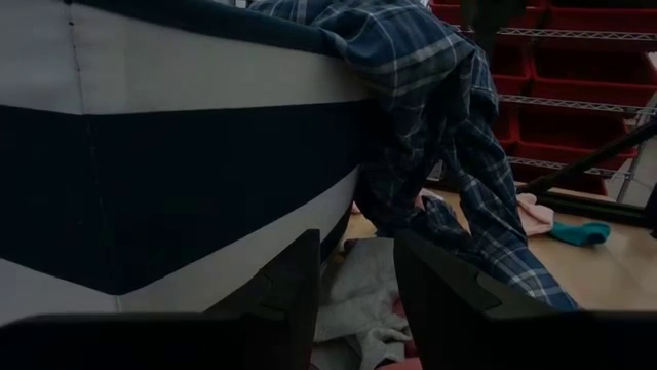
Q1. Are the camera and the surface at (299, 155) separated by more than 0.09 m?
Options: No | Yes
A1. Yes

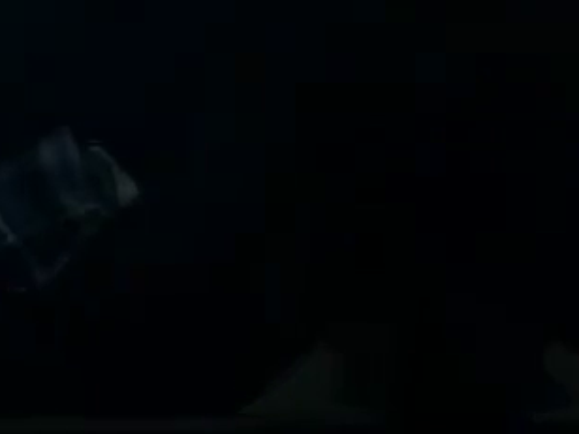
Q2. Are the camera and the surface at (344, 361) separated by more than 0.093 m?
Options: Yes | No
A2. No

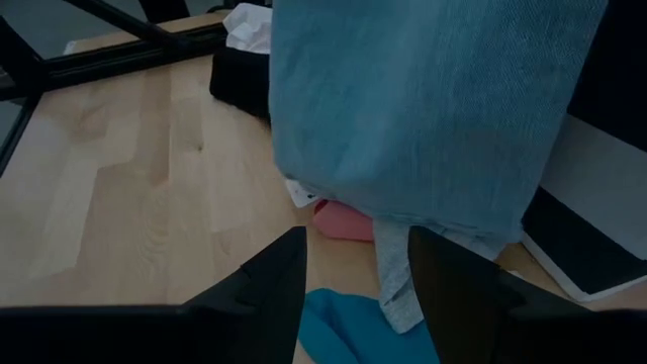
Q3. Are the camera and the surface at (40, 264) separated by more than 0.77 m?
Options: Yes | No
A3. No

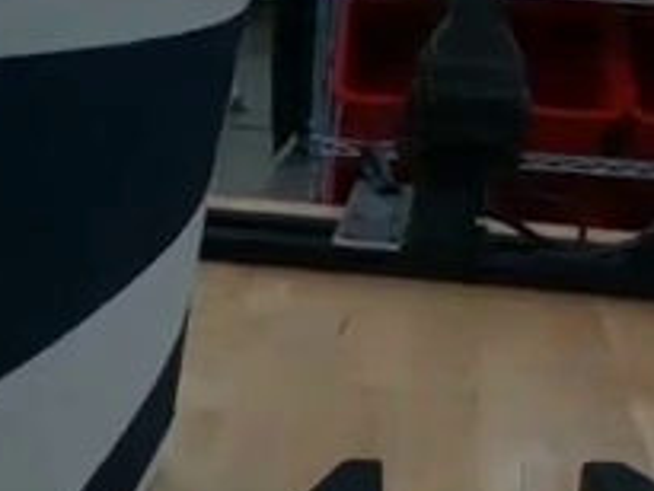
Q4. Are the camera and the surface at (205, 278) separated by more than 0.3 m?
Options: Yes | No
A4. Yes

